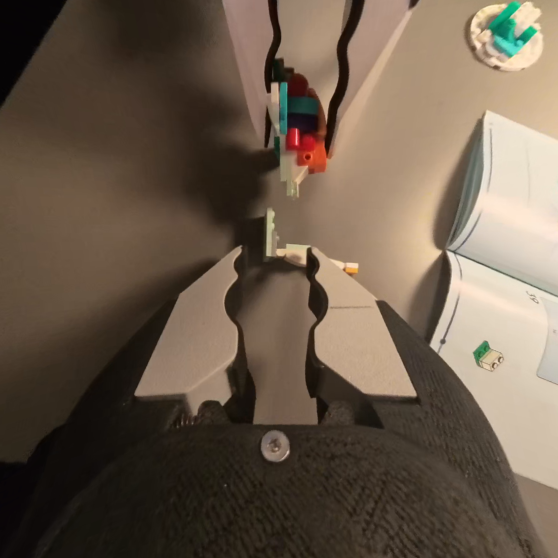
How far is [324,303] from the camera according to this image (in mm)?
96

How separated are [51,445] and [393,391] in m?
0.184

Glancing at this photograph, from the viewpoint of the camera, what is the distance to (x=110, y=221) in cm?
16.2

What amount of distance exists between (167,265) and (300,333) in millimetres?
96

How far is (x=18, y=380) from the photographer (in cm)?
14.5

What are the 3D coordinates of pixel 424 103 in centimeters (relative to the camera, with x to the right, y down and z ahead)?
(11.6, -14.0, 19.6)

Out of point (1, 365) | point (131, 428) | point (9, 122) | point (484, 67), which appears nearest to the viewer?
point (131, 428)

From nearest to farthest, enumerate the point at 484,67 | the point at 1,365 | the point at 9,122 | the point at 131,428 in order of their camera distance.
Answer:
the point at 131,428
the point at 1,365
the point at 9,122
the point at 484,67

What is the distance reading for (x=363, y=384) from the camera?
0.217ft

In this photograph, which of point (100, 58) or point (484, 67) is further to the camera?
point (484, 67)

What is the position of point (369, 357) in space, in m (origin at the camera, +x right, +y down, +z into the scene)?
(0.026, 0.022, 0.073)

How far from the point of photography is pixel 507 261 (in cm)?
17.4

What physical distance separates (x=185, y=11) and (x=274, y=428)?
28.6 centimetres

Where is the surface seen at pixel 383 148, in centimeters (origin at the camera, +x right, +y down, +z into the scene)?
(7.9, -9.9, 18.7)

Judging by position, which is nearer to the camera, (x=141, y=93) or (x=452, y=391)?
(x=452, y=391)

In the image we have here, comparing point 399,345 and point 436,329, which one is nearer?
point 399,345

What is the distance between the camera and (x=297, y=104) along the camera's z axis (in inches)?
5.00

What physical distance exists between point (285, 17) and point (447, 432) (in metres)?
0.284

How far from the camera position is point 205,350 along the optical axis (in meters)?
0.076

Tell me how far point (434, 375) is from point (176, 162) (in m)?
0.186

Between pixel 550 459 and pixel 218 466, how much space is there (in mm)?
225

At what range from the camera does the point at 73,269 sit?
15.6 cm

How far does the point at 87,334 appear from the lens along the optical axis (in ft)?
0.496
